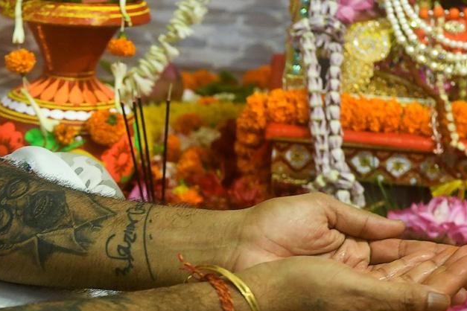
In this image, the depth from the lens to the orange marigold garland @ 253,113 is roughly 4.4 feet.
